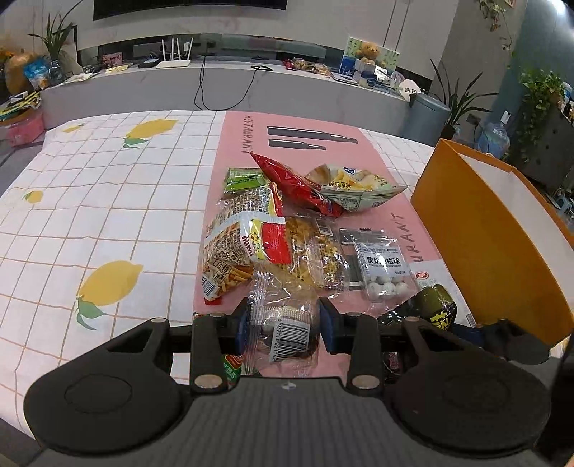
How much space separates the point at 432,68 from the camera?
4.732 ft

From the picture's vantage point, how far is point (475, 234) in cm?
24.9

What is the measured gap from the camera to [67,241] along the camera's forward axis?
0.215 meters

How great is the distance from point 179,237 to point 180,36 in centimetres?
162.3

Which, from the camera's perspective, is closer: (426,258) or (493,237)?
(493,237)

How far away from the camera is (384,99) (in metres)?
1.390

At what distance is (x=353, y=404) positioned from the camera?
54 millimetres

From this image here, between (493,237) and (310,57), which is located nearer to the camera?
(493,237)

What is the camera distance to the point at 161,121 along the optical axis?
1.402 feet

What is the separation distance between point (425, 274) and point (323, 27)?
165.3 centimetres

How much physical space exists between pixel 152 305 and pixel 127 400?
168mm

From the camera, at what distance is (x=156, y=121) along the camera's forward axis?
42.3 centimetres

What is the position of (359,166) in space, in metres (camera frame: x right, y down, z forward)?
(0.117, -0.122, 0.417)

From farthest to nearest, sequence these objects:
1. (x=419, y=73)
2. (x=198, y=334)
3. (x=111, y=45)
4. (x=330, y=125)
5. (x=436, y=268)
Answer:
(x=419, y=73)
(x=111, y=45)
(x=330, y=125)
(x=436, y=268)
(x=198, y=334)

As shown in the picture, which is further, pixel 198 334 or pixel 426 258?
pixel 426 258

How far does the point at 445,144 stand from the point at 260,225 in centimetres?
27.3

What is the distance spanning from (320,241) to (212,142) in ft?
0.850

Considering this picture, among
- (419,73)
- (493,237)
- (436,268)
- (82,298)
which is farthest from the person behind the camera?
(419,73)

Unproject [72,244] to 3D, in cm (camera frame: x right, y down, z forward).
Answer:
(-22.7, 0.4, 21.5)

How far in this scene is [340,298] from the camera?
22.9 cm

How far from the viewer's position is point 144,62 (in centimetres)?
114.9

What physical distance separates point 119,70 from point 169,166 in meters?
1.446

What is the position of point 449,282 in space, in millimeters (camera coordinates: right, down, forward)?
(189, 49, 271)
